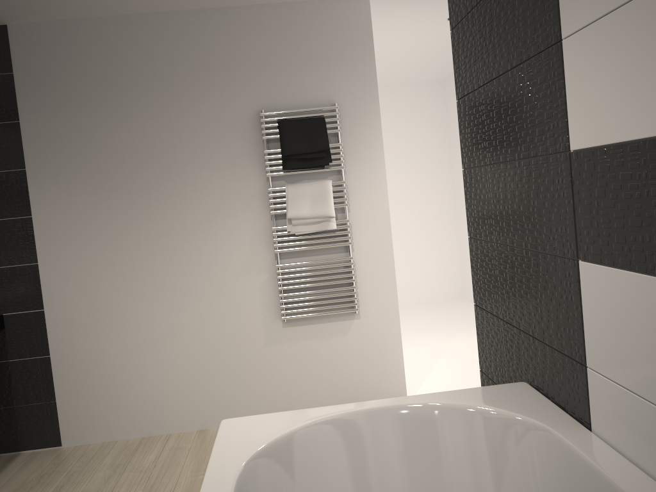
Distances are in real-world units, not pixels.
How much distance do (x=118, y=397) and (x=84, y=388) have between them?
208mm

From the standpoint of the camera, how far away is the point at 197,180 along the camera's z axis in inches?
134

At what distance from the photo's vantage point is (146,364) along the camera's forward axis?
11.3ft

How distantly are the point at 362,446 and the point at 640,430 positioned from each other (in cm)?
79

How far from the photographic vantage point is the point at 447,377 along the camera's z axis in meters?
4.01

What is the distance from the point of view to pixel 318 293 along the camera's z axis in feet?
11.4

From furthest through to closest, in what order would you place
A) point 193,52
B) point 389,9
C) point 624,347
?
point 389,9 > point 193,52 > point 624,347

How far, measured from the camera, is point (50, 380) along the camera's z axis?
11.2 ft

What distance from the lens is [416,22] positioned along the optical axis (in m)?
4.09

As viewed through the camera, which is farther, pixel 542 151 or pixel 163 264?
pixel 163 264

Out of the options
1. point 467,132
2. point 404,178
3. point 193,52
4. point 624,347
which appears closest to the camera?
point 624,347

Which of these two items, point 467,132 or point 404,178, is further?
point 404,178

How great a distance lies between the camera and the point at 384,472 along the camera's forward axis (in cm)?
172

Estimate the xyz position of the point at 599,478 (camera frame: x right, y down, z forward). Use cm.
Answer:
(62, 57, 129)

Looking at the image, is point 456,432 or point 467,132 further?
point 467,132

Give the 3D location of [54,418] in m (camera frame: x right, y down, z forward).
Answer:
(-1.65, 1.15, 3.42)

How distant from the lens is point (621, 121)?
122 centimetres

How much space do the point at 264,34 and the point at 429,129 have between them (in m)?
3.49

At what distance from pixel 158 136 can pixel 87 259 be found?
0.85m

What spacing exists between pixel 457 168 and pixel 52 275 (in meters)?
4.38

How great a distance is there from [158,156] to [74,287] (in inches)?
36.5

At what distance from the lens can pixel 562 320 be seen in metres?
1.58

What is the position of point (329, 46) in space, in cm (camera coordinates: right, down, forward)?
(1, -109, 343)
